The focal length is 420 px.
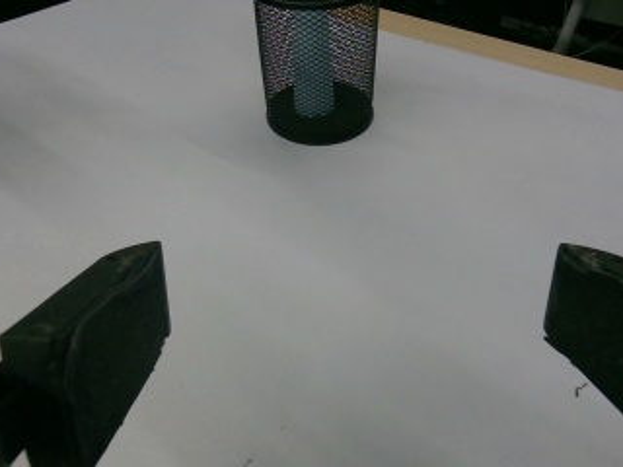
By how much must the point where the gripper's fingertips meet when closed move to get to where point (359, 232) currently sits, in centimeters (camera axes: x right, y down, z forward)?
(1.7, -0.7, 13.5)

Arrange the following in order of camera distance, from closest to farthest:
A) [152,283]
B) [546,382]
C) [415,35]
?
[152,283], [546,382], [415,35]

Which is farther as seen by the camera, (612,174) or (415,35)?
(415,35)

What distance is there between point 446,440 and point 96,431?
0.486 ft

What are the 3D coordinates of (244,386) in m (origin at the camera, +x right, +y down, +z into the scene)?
(-0.030, 0.068, 0.189)

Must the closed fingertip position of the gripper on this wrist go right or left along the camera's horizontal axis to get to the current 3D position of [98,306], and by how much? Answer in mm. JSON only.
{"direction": "left", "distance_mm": 43}

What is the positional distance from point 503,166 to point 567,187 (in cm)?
4.1

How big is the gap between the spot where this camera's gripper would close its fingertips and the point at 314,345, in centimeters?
10.1

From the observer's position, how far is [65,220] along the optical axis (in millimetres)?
263

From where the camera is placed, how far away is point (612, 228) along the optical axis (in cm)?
24.2

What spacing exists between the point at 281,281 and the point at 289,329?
0.097 feet

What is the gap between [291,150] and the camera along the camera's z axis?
0.990 ft

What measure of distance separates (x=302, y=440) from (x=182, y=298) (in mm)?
95

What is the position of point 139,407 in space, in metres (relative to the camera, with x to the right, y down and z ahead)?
(-0.075, 0.076, 0.184)

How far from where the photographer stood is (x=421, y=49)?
1.317 feet

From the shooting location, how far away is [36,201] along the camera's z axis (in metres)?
0.275

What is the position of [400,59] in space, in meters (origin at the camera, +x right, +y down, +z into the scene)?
(0.082, -0.161, 0.388)

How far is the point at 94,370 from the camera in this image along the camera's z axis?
6.3cm

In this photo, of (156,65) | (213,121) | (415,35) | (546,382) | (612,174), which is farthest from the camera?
(415,35)

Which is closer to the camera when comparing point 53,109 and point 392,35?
point 53,109

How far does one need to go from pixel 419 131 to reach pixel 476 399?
0.649 ft

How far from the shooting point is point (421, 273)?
226 mm

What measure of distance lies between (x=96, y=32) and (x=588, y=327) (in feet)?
1.701

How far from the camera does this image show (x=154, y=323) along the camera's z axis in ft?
0.266

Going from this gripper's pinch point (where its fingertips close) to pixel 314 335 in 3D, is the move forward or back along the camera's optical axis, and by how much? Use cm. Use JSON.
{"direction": "forward", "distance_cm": 9.2}

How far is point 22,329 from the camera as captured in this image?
0.189ft

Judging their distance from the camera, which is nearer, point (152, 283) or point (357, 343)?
point (152, 283)
